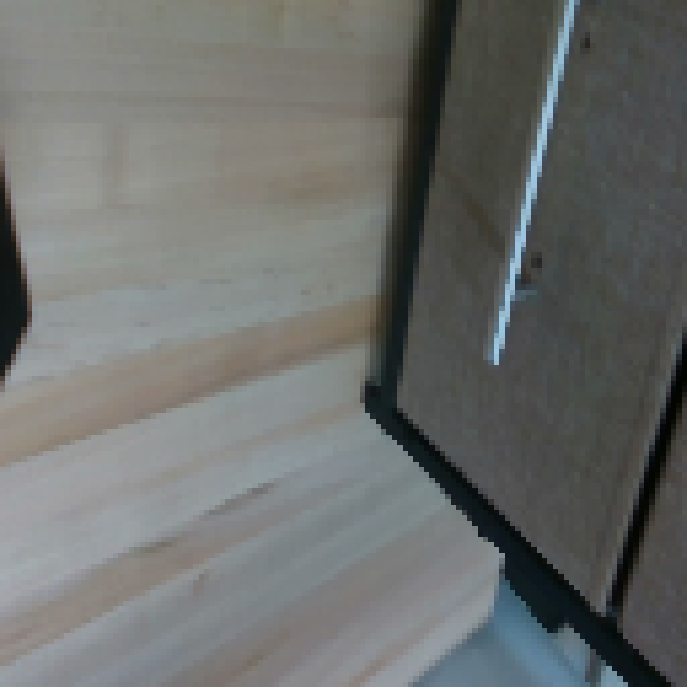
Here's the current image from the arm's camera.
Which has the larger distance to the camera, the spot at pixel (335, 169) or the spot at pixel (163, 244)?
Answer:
the spot at pixel (335, 169)
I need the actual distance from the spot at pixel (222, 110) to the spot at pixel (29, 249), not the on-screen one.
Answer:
approx. 12.8 centimetres
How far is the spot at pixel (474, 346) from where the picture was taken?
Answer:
approx. 49.0 centimetres
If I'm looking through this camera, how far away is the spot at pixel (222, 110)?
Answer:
approx. 41.0 centimetres
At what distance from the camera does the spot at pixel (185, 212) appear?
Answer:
approx. 41.4 centimetres
